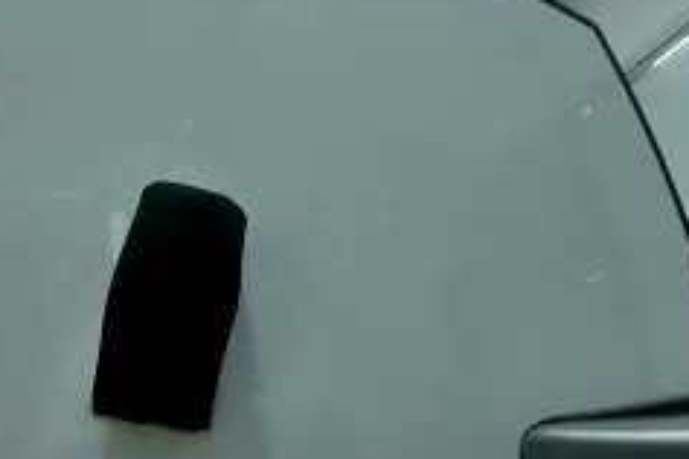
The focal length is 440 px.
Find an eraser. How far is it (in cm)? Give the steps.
Position in the image: (167, 303)
Endpoints: (144, 421), (199, 189)
Apparent span = sqrt((199 - 144)**2 + (421 - 189)**2) = 238 px
Actual span ~ 11.3 cm
Depth = focal length * actual span / apparent span = 440 * 11.3 / 238 = 20.9 cm
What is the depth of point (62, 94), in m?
0.227
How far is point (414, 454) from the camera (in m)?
0.236
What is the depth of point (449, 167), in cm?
32.2
